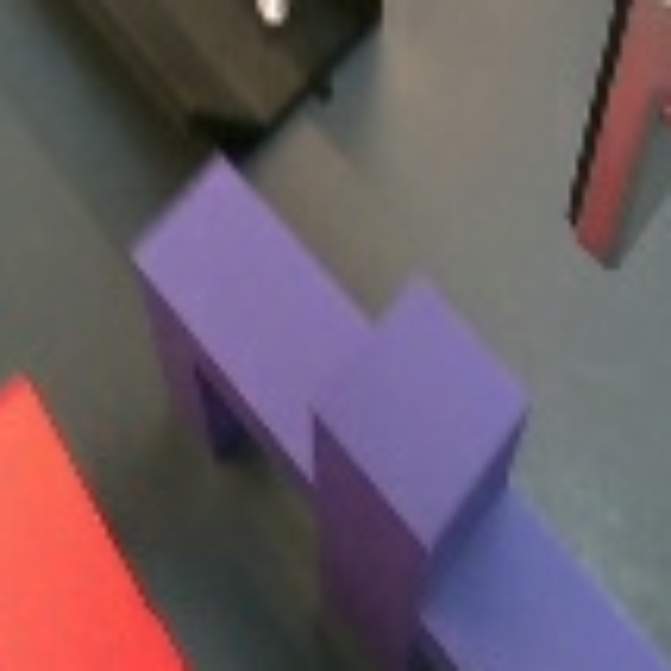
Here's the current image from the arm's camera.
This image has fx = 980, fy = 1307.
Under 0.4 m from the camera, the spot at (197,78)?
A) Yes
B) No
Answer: A) Yes
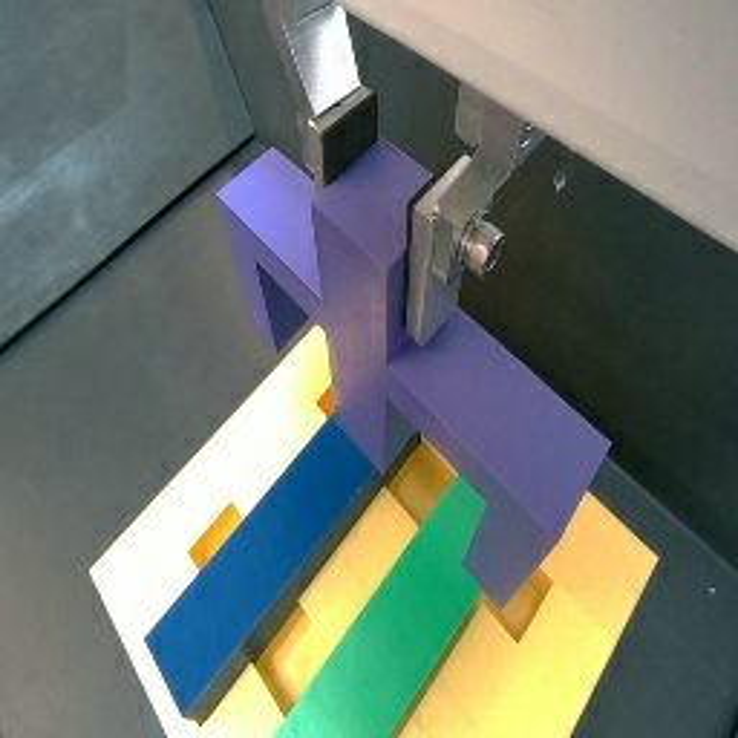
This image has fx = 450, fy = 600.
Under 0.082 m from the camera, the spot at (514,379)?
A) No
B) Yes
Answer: A) No
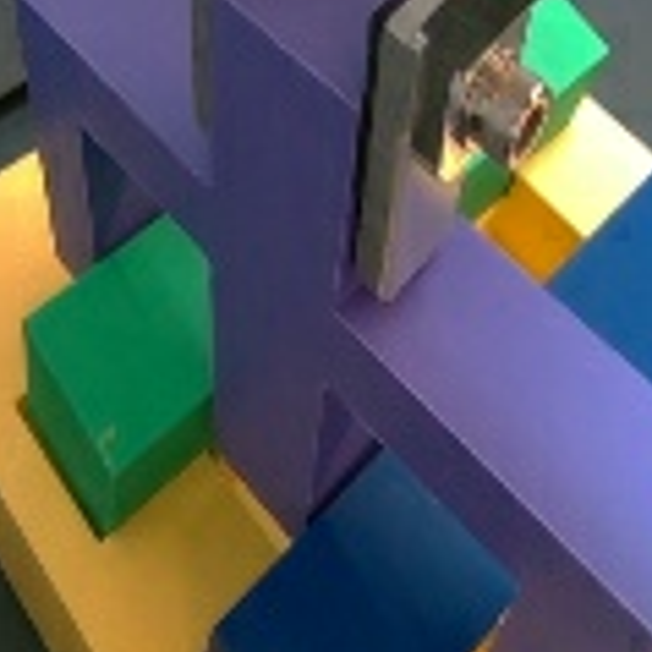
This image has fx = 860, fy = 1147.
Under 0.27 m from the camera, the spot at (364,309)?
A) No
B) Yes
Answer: B) Yes
